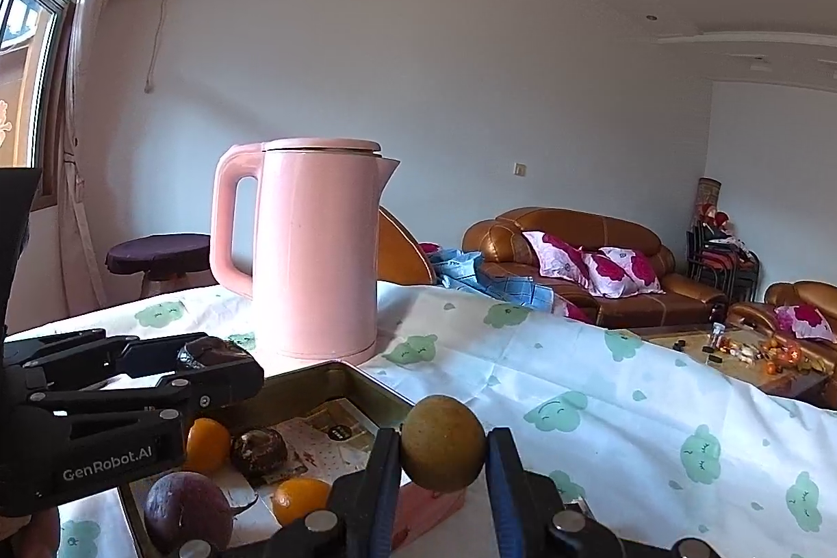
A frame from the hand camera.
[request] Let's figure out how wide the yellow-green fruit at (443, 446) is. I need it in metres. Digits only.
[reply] 0.023
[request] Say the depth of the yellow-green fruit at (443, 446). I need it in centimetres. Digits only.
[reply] 10.9
